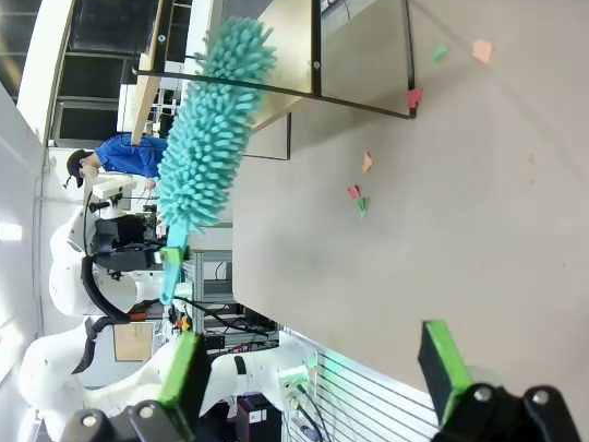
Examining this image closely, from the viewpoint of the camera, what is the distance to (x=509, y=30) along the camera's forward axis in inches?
13.74

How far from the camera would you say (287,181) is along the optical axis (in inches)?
34.10

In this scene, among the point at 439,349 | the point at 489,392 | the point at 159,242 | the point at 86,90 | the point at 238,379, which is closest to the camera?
the point at 489,392

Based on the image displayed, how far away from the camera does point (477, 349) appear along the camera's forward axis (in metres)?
0.392

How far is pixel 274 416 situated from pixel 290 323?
1.557 meters

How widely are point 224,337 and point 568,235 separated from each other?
97.90 inches

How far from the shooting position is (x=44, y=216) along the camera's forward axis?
15.464 ft

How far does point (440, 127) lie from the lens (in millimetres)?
459

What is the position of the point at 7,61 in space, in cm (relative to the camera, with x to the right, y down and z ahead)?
(-368.3, -205.4, 376.5)

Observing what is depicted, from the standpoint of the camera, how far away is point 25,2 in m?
3.668

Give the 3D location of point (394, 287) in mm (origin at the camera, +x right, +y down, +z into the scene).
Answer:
(140, 93, 533)

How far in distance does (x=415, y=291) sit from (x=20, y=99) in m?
5.344

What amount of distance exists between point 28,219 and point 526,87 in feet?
17.968

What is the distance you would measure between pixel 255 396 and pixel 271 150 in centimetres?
177.0

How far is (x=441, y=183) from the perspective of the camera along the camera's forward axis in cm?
45.8

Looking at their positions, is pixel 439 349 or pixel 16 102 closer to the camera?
pixel 439 349

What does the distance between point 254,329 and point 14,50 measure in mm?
4573

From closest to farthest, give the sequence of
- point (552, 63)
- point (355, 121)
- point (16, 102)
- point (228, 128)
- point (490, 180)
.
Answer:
point (552, 63), point (490, 180), point (228, 128), point (355, 121), point (16, 102)

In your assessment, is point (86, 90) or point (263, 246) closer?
point (263, 246)

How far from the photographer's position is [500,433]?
0.297 feet

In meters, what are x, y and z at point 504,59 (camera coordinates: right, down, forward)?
(0.230, -0.177, 0.361)

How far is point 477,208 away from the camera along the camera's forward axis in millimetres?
405

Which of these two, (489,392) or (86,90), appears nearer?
(489,392)
